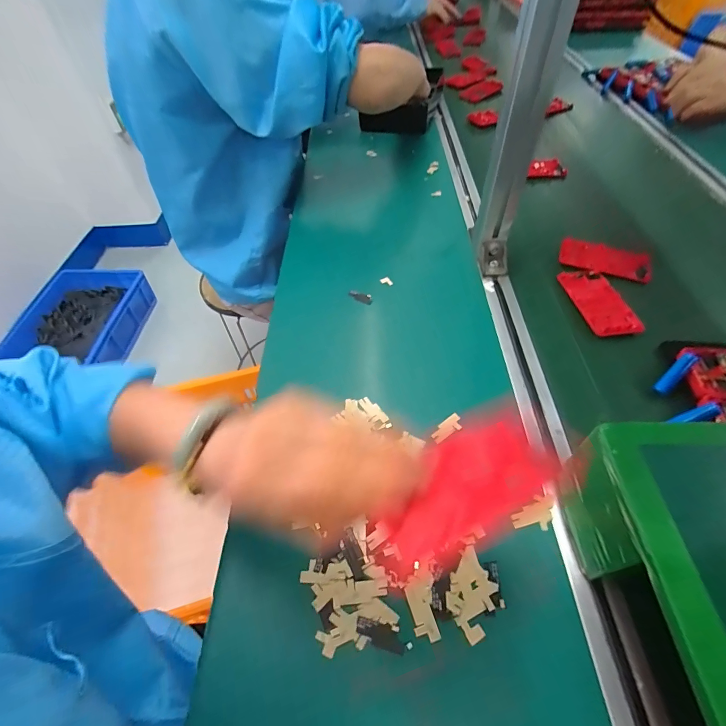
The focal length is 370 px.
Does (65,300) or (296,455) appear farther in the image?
(65,300)

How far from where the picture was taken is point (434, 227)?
2.057 feet

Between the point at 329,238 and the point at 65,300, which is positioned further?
the point at 65,300

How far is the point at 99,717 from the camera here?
0.697 feet

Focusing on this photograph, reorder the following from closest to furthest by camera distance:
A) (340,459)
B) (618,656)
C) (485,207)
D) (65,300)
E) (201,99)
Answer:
(340,459)
(618,656)
(485,207)
(201,99)
(65,300)

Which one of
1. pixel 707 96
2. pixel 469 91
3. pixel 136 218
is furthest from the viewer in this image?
pixel 136 218

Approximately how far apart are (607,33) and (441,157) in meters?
1.014

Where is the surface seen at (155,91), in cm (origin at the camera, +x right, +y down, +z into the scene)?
(-31.9, -41.8, 57.3)

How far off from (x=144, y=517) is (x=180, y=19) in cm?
96.0

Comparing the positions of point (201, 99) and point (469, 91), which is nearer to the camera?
point (201, 99)

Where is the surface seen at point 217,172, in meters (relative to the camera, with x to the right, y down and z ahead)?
(-0.252, -0.331, 0.649)

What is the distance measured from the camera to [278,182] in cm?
67.6

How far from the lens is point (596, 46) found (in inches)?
47.74

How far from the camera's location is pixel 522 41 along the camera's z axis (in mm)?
374

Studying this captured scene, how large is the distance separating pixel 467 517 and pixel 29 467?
328mm

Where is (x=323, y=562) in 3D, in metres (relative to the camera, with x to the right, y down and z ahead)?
(-0.034, 0.176, 0.329)

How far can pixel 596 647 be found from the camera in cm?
28.9

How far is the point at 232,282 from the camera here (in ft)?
2.585

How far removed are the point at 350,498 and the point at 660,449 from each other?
240 mm

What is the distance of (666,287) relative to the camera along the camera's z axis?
58.8 centimetres

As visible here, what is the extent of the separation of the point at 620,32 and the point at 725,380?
141.9 cm

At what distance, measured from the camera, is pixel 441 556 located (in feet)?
1.068

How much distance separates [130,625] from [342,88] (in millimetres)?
674
